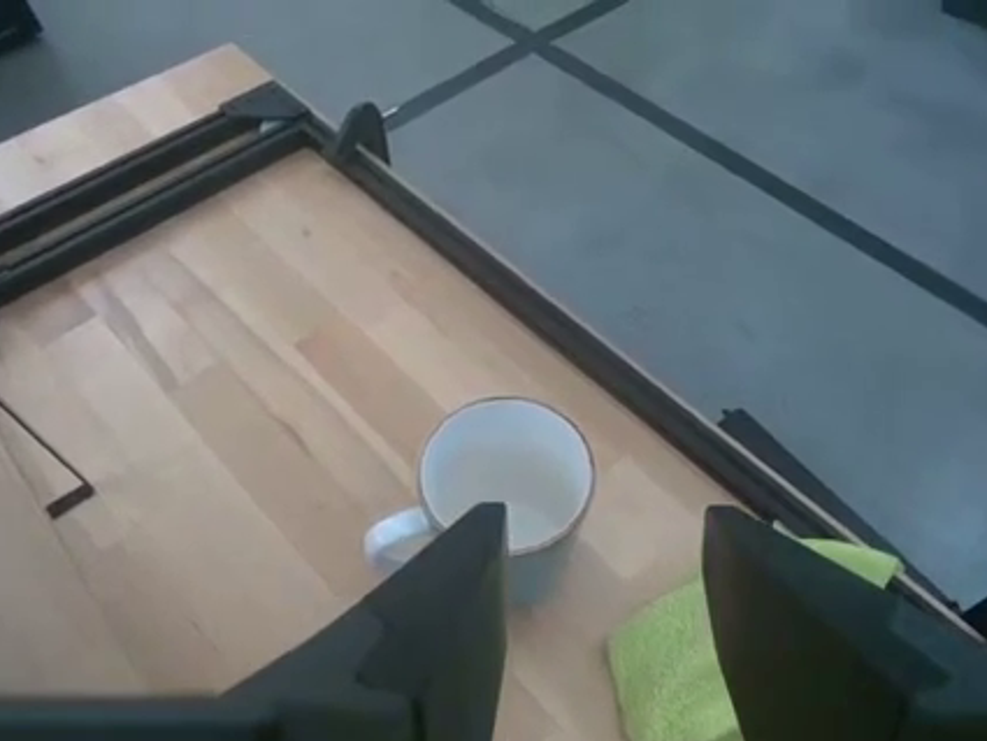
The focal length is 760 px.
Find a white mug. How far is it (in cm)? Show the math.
Pixel: (507, 454)
Edge pixels: (418, 470), (574, 531)
Span in the image = √((574 - 418)² + (531 - 470)²) = 168 px
True span ≈ 8.8 cm
Depth = focal length × true span / span in the image = 760 × 8.8 / 168 = 39.8 cm
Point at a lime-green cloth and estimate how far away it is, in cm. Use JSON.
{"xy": [660, 646], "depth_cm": 42.8}
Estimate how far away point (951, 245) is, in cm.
188.7
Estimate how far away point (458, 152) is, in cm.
203.8
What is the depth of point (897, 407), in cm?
161.1
